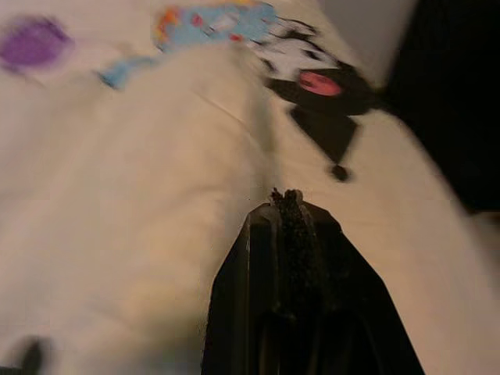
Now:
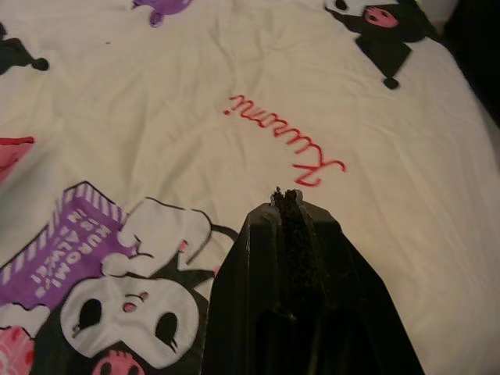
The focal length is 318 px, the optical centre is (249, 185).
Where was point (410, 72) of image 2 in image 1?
[363, 156]
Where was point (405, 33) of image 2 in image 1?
[350, 102]
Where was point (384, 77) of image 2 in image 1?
[330, 163]
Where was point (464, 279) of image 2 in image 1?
out of view
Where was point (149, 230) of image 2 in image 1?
out of view
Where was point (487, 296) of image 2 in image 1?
out of view
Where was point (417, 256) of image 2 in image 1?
out of view
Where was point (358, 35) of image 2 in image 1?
[294, 105]
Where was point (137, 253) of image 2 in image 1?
out of view
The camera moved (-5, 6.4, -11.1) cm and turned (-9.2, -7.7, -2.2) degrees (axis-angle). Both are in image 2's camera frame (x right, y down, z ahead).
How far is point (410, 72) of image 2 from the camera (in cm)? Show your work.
In image 1: (363, 156)
Lens distortion: small
Corrected for the turn = (363, 156) rotated by (9.2, 7.7, 2.2) degrees = (420, 105)
Disparity in y = 105 - 72 = 33 px
Pixels from centre = 105 - 185 = -80 px
Depth = (focal length * move down - pixels from centre * move ahead) / disparity = (318 * 6.4 - (-80) * (-11.1)) / 33 = (2035.2 - 888) / 33 = 1147.2 / 33 = 34.8 cm
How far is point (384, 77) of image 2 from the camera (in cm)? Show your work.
In image 1: (330, 163)
Lens distortion: small
Corrected for the turn = (330, 163) rotated by (9.2, 7.7, 2.2) degrees = (382, 113)
Disparity in y = 113 - 77 = 36 px
Pixels from centre = 113 - 185 = -72 px
Depth = (focal length * move down - pixels from centre * move ahead) / disparity = (318 * 6.4 - (-72) * (-11.1)) / 36 = (2035.2 - 799.2) / 36 = 1236 / 36 = 34.3 cm
